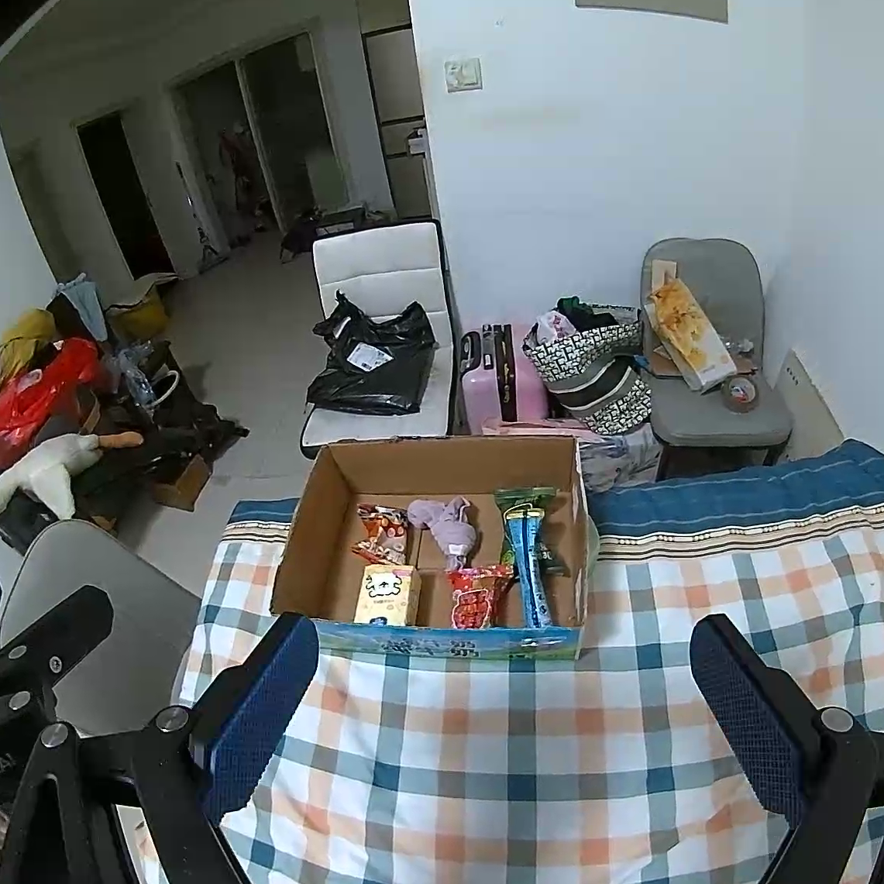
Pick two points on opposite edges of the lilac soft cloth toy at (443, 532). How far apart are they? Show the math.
Physical span ≈ 9.0 cm
Opposite edges: (436, 500), (452, 569)
Apparent span = √((452 − 436)² + (569 − 500)²) = 71 px
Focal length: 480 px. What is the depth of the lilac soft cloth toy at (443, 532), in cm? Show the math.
Depth = focal length × physical span / apparent span = 480 × 9.0 / 71 = 60.8 cm
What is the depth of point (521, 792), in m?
0.41
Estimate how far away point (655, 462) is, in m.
1.30
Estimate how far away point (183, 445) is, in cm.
163.2
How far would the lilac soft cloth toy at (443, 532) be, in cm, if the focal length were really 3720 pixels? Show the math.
Depth = focal length × physical span / apparent span = 3720 × 9.0 / 71 = 471.5 cm
